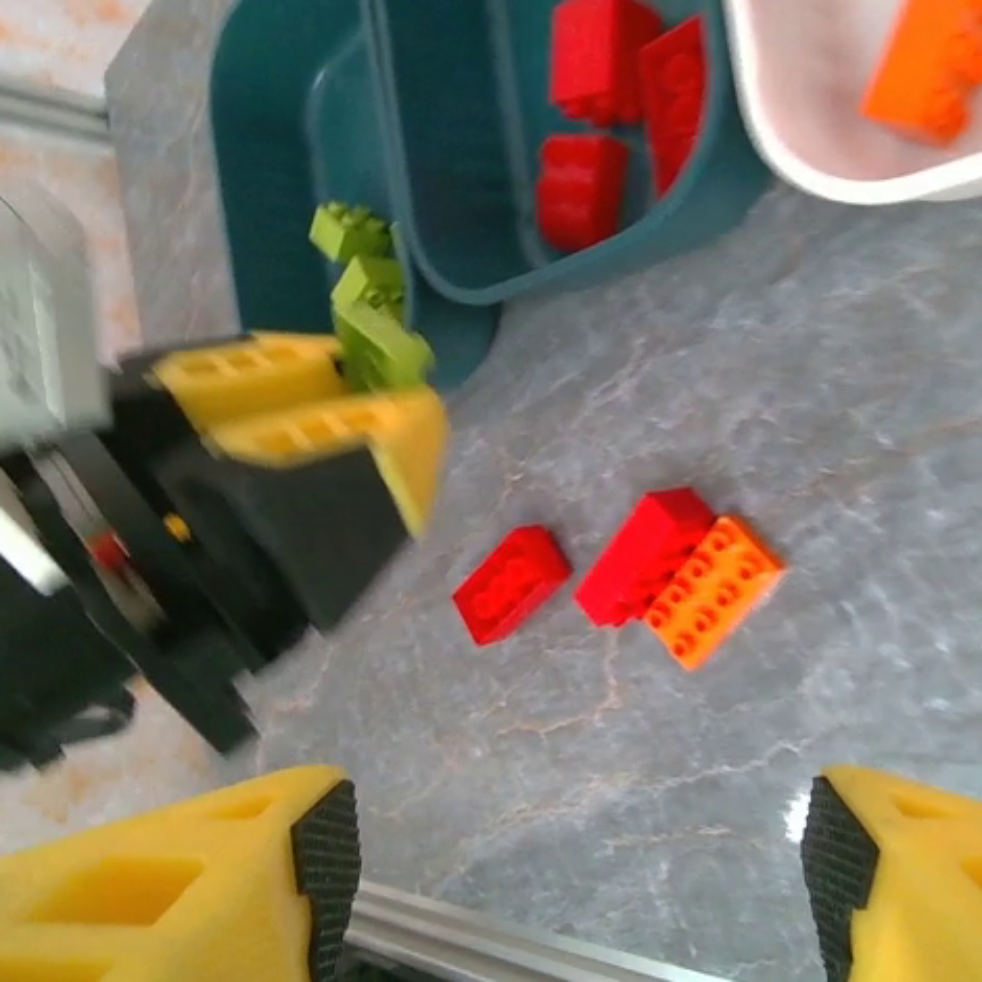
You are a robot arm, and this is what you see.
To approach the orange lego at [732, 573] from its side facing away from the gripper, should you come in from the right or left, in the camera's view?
right
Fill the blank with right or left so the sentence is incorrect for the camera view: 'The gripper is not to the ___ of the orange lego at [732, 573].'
left
